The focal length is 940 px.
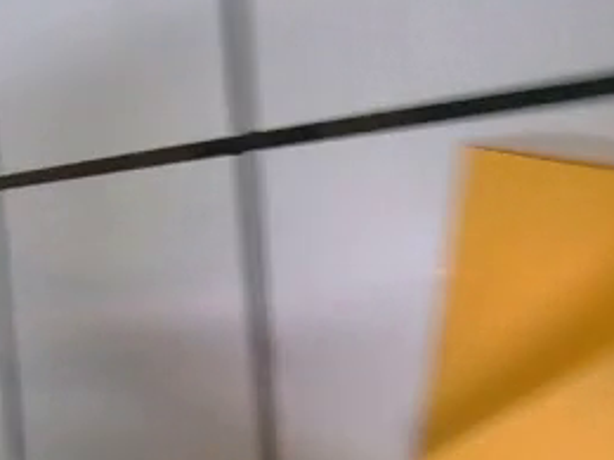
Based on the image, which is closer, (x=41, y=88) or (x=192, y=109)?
(x=192, y=109)

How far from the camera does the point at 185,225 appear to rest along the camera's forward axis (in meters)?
0.211

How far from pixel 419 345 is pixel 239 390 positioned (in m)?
0.049

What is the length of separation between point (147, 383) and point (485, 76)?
0.366 feet

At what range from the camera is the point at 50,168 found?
0.243 m

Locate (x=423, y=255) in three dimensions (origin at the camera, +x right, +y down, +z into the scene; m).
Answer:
(0.021, 0.005, 0.170)

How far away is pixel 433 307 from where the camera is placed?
16.9 cm

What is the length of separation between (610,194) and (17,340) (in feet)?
0.570

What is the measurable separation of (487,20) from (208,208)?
0.075 meters

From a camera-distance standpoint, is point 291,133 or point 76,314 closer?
point 291,133

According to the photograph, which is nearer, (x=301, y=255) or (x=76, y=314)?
(x=301, y=255)

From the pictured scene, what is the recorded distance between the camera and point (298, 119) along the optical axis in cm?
18.8

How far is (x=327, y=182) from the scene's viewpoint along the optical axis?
0.602ft

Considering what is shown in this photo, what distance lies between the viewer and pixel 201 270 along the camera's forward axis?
8.18 inches

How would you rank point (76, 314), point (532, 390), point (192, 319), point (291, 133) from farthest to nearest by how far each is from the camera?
point (76, 314) > point (192, 319) > point (291, 133) > point (532, 390)

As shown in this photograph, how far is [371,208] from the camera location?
6.97 inches

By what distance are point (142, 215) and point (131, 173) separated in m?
0.011

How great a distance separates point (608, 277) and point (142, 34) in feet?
0.397

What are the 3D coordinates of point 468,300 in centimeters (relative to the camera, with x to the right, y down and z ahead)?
(2.8, 1.3, 16.4)

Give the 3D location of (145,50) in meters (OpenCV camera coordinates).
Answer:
(-0.037, -0.040, 0.216)

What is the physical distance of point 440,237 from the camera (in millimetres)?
168

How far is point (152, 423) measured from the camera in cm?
22.2

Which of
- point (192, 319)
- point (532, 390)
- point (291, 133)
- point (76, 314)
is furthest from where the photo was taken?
point (76, 314)
